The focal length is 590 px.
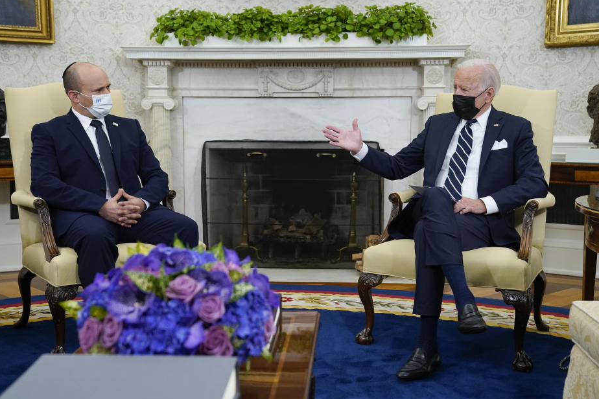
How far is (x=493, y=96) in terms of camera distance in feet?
8.78

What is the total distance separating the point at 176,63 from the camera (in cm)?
421

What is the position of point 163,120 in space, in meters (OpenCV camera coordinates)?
(-0.98, -0.56, 4.21)

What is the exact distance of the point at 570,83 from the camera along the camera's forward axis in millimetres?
4053

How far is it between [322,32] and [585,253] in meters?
2.27

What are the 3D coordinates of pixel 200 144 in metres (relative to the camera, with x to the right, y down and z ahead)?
(-0.73, -0.41, 4.33)

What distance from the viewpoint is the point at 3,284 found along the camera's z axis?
3.72 meters

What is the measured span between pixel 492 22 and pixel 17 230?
3.65 meters

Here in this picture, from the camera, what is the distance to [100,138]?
8.99ft

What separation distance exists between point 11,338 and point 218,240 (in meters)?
1.95

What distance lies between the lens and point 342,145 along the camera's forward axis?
2.64 meters

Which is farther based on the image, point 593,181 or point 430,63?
point 430,63

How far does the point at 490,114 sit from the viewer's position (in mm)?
2690

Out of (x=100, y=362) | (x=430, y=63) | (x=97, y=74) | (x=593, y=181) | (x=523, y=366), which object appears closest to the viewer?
(x=100, y=362)

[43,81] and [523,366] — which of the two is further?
[43,81]

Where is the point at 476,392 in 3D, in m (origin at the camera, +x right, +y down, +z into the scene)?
(0.64, 0.70, 2.13)

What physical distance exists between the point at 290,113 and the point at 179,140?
839 mm

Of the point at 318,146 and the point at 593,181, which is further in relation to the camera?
the point at 318,146

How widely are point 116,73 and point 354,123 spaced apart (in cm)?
239

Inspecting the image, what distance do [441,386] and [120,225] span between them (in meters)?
1.50

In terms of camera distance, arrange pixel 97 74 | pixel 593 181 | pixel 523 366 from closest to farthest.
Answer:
pixel 523 366 < pixel 97 74 < pixel 593 181

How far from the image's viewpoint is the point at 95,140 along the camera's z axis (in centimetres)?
274

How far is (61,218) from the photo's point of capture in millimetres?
2497
